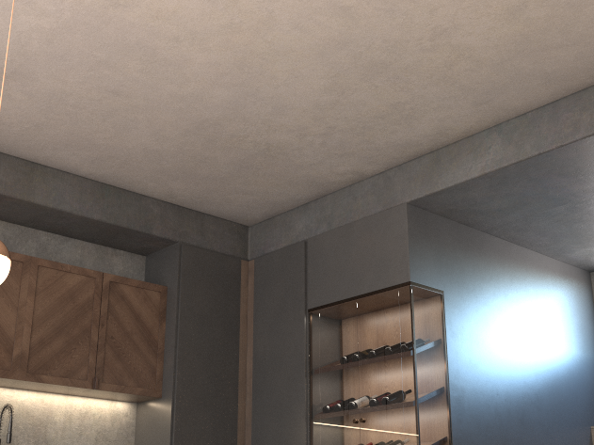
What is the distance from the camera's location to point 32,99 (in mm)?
4967

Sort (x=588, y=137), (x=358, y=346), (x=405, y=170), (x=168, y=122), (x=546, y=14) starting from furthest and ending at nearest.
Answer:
(x=358, y=346) → (x=405, y=170) → (x=168, y=122) → (x=588, y=137) → (x=546, y=14)

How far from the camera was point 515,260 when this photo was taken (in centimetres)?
647

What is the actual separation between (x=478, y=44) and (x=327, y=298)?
2341 mm

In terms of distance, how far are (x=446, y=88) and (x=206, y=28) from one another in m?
1.47

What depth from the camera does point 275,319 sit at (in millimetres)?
6442

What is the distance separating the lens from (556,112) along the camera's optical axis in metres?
4.99

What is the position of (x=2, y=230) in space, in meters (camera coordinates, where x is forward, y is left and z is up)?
(6.02, 2.15, -0.06)

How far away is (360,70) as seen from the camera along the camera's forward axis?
4677 mm

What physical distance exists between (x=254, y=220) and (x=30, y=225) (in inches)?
70.7

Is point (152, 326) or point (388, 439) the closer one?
point (388, 439)

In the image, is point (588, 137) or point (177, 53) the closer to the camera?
point (177, 53)

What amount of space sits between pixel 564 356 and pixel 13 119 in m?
4.47

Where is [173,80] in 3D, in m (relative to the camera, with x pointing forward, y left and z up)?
(4.77, 0.71, 0.81)

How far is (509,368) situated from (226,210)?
2.49 meters

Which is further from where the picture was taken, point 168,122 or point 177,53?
point 168,122

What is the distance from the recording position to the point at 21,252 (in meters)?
6.07

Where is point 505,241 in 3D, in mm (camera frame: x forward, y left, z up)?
(6449, -1609, -147)

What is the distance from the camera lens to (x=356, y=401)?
18.5 ft

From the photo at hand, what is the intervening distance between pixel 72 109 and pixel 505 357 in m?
3.47

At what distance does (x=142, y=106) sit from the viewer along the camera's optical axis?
506cm

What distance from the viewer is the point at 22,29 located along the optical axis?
4.29 meters

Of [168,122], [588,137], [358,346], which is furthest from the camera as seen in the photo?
[358,346]
